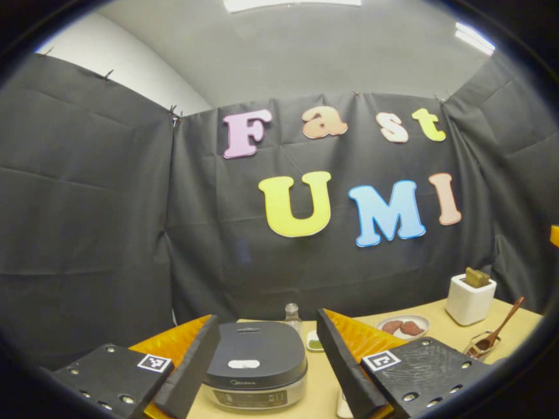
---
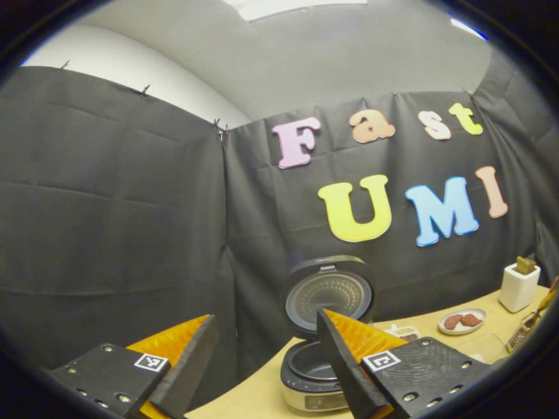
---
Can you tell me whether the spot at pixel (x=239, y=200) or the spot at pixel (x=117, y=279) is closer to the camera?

spot at pixel (x=117, y=279)

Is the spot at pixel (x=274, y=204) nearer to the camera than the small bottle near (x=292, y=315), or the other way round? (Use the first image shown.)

small bottle near (x=292, y=315)

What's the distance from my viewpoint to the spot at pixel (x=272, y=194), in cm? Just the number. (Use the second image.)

113.7

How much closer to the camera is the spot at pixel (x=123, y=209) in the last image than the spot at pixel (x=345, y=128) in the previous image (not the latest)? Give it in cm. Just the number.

40.8

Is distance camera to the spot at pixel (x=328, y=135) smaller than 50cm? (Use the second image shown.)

Nope.

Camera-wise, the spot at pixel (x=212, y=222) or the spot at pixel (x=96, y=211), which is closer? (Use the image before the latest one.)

spot at pixel (x=96, y=211)

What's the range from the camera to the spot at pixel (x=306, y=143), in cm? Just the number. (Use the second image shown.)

115.3

